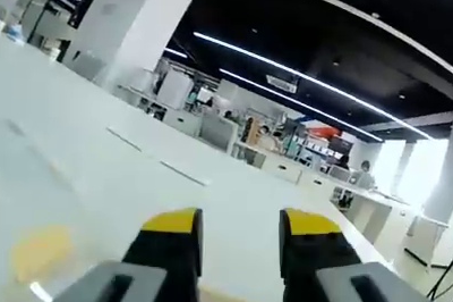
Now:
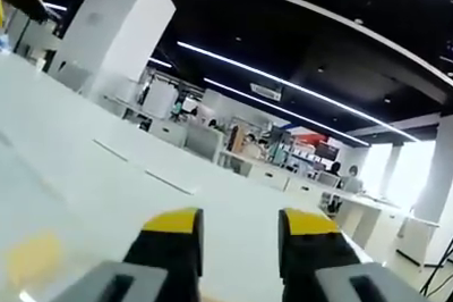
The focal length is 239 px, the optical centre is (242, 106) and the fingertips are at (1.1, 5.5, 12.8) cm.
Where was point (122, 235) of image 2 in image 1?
[127, 232]
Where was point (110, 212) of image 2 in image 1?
[121, 204]
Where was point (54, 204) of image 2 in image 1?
[66, 196]
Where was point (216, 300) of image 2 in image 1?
[225, 295]
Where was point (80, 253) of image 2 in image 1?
[89, 247]
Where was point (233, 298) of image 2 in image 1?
[241, 294]
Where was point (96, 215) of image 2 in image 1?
[107, 207]
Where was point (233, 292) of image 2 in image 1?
[239, 289]
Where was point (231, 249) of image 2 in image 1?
[236, 246]
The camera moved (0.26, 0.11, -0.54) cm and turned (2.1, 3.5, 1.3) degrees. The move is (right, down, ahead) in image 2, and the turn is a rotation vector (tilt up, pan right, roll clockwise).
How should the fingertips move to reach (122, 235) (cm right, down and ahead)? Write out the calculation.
Same point in image 1: (127, 232)
Lens distortion: too large to triangulate
Depth ≈ 21.2 cm
Right of the camera ≈ -13.2 cm
Down from the camera ≈ 14.2 cm
Offset = (right, down, depth) − fingertips = (-13.2, 14.2, 21.2) − (1.1, 5.5, 12.8) = (-14.3, 8.7, 8.4) cm
Is that point where the fingertips would close? no
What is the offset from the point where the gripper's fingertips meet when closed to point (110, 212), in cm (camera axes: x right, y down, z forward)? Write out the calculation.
Same point in image 1: (121, 204)
Lens distortion: too large to triangulate
Depth ≈ 24.6 cm
Right of the camera ≈ -16.6 cm
Down from the camera ≈ 13.3 cm
Offset = (right, down, depth) − fingertips = (-16.6, 13.3, 24.6) − (1.1, 5.5, 12.8) = (-17.7, 7.8, 11.8) cm
Is that point where the fingertips would close? no
